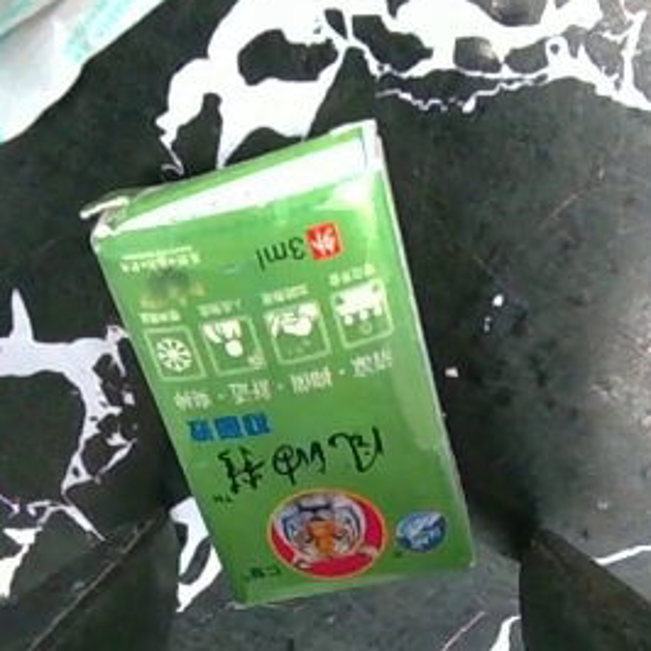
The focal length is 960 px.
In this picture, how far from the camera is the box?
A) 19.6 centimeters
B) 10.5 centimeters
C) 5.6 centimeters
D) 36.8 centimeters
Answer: B) 10.5 centimeters
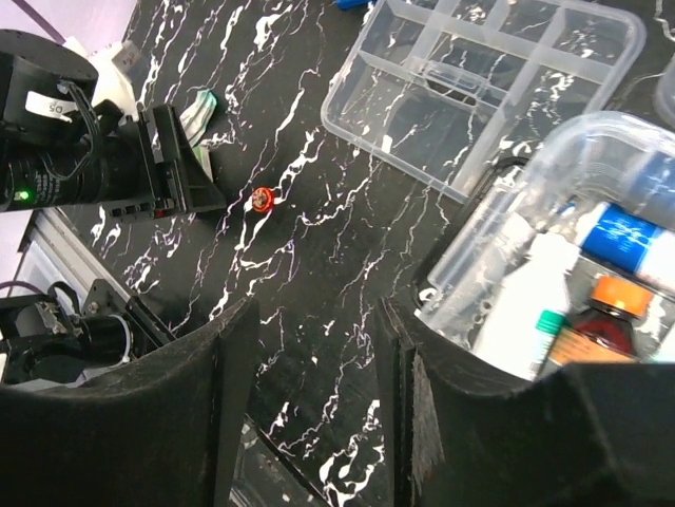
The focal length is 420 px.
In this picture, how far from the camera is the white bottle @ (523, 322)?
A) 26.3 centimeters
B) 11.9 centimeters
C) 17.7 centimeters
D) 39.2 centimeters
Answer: A) 26.3 centimeters
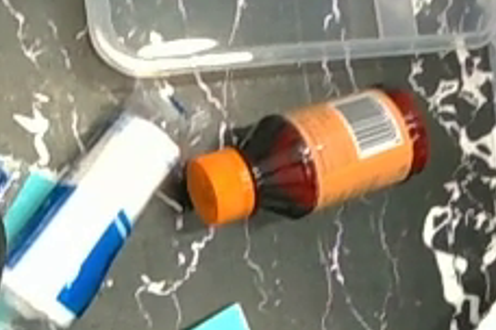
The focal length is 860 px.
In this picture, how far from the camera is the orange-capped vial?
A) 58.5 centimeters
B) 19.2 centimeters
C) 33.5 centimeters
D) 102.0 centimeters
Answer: C) 33.5 centimeters
